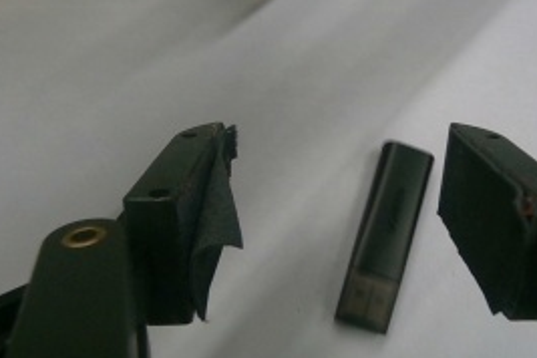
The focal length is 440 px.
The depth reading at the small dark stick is 14 cm.
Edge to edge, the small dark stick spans 2 cm.
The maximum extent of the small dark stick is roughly 6 cm.
